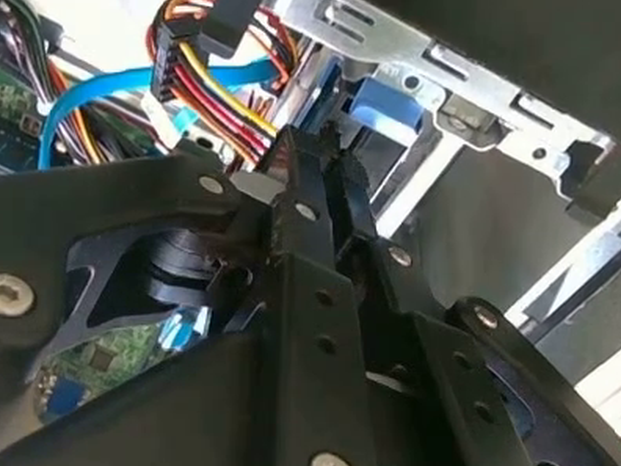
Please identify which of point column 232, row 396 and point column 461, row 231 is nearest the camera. point column 232, row 396
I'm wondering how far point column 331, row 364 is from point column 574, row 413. 5.0 cm
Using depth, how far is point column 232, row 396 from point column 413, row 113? 8.9 cm
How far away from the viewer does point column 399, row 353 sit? 10.7 cm
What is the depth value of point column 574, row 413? 10.7 cm
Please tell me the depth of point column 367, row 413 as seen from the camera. 7.8 cm
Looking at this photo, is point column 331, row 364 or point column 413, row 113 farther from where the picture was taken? point column 413, row 113
